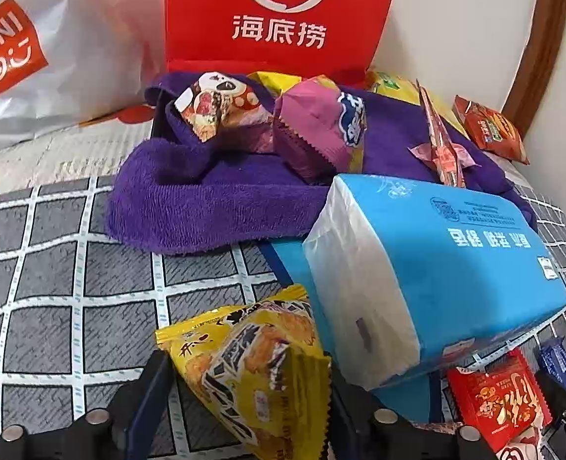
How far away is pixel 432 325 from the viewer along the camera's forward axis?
8.6 centimetres

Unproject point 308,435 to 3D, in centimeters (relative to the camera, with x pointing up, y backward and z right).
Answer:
(-5.4, -6.8, 0.9)

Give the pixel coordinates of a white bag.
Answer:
(8, 46)

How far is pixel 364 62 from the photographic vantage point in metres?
0.30

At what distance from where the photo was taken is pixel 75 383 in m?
0.09

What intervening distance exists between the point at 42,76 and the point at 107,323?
0.24 metres

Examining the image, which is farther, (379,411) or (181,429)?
(181,429)

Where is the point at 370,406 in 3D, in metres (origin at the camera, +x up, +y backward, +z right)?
(-0.050, -0.075, 0.027)

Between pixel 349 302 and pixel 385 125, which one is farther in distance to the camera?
pixel 385 125

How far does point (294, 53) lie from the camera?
28.5 cm

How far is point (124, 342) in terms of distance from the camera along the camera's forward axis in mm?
111

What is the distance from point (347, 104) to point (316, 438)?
0.16m

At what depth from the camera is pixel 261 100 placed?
19.9 centimetres

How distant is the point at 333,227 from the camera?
13.7cm

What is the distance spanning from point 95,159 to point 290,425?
22.9 centimetres

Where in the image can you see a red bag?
(281, 0)

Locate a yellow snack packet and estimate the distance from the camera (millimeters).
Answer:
[256, 371], 74 millimeters

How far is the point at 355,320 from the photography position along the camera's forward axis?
11.6 centimetres

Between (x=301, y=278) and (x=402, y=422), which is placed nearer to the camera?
(x=402, y=422)

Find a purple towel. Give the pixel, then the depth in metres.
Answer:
(206,203), 0.132 metres

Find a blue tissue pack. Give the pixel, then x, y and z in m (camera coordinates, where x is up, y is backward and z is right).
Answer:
[433,273], at (-0.013, -0.099, 0.054)

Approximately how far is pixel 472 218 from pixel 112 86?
313 millimetres
